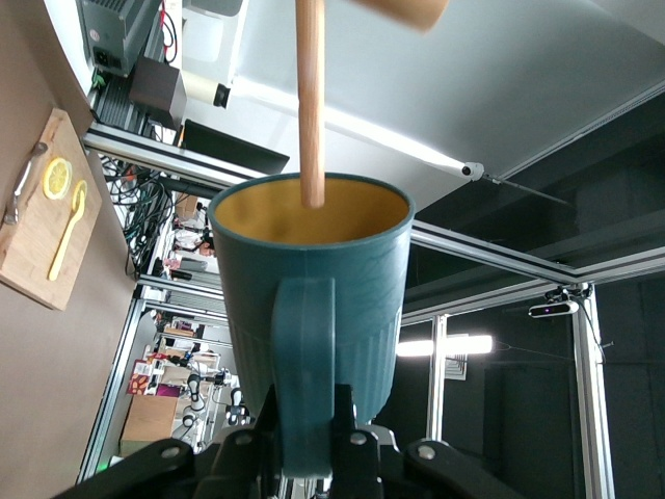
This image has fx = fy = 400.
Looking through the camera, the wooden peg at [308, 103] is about 14 cm away.
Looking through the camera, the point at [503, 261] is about 103 cm away.
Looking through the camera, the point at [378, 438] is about 12 cm away.
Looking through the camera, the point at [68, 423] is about 113 cm away.
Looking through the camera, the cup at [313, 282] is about 12 cm away.
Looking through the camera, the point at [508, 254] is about 104 cm away.
